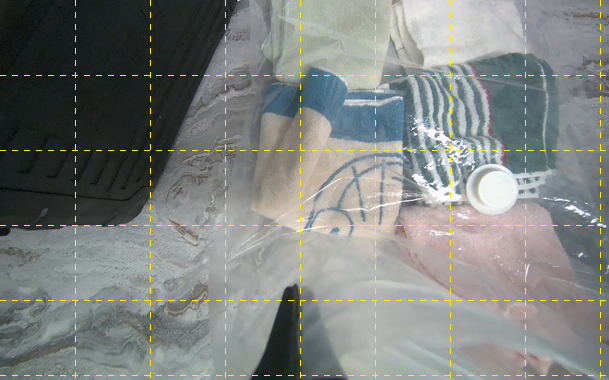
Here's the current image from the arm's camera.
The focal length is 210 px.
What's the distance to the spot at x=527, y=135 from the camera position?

roughly 9.0 inches

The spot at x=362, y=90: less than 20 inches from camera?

yes

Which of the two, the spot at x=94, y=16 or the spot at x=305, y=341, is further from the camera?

the spot at x=94, y=16

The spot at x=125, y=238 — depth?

roughly 11.2 inches

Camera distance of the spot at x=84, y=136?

roughly 6.9 inches

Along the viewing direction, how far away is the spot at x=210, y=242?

roughly 11.1 inches

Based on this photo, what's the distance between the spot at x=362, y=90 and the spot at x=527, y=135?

roughly 7.2 inches

